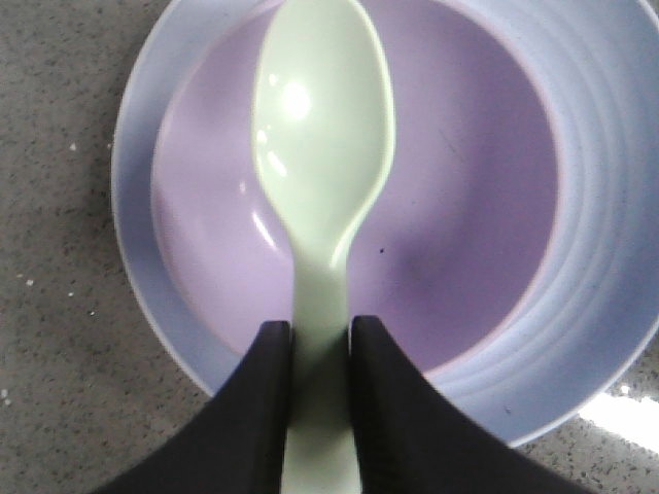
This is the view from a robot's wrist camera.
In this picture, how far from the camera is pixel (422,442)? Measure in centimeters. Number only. 7.0
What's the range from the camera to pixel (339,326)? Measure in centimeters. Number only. 11.2
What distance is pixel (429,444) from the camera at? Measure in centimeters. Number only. 7.0
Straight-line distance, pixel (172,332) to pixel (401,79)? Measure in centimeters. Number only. 13.8
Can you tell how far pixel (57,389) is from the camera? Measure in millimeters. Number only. 240
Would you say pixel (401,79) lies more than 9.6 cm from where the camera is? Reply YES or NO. YES
